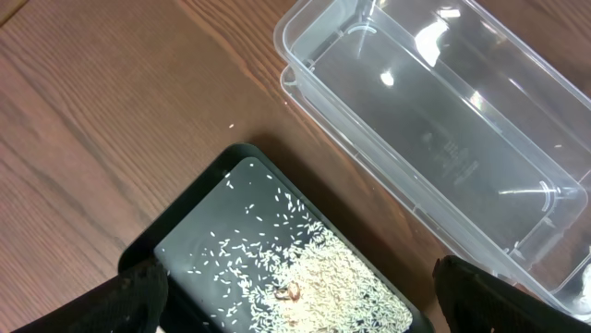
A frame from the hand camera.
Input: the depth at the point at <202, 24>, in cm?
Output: 34.9 cm
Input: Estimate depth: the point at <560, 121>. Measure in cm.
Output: 31.9 cm
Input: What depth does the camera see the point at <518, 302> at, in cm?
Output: 6.3 cm
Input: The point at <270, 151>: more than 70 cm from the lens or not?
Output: No
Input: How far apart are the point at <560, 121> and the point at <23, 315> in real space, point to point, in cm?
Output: 62.5 cm
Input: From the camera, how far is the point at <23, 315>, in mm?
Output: 331 mm
